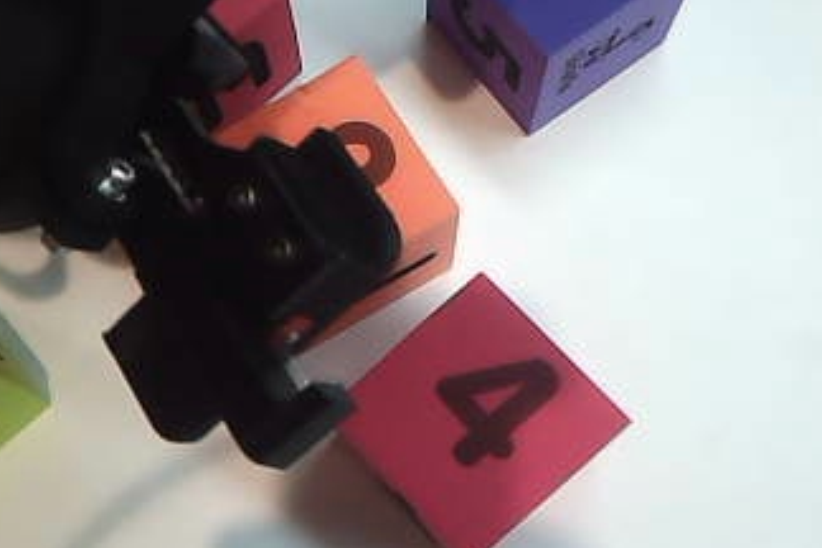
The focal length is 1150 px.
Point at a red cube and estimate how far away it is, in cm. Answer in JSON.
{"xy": [478, 417], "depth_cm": 27.1}
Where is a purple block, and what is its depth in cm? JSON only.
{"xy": [551, 1], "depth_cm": 29.8}
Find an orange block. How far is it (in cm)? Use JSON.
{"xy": [348, 102], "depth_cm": 29.6}
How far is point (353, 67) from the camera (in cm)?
29.9
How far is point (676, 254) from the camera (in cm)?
32.7
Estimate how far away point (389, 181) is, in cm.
28.9
